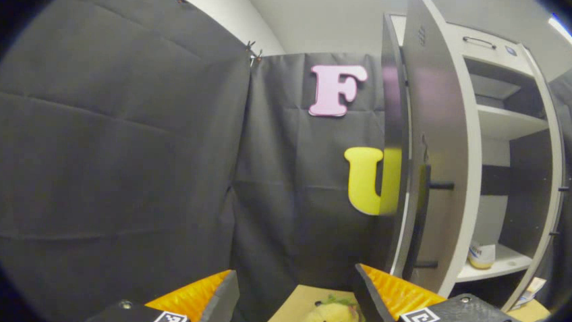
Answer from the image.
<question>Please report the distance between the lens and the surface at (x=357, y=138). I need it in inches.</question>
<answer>40.1 in</answer>
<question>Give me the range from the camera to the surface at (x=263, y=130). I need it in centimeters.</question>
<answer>113.8 cm</answer>
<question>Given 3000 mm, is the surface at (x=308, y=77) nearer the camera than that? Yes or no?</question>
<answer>Yes</answer>
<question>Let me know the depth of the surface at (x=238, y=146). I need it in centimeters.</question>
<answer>114.6 cm</answer>
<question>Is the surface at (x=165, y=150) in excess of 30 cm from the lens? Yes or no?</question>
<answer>Yes</answer>
